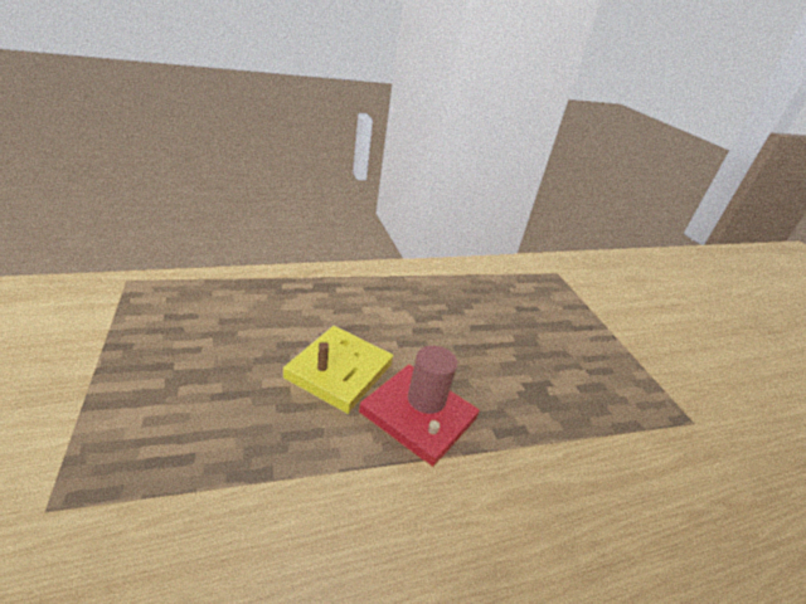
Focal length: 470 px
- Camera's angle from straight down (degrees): 55
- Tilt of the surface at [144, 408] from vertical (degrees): 90
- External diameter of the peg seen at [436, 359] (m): 0.040
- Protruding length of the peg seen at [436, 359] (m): 0.054
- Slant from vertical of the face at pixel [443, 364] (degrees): 90
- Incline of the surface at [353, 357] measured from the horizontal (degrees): 3
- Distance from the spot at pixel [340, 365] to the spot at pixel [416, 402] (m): 0.092
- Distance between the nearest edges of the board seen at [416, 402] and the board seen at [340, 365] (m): 0.008
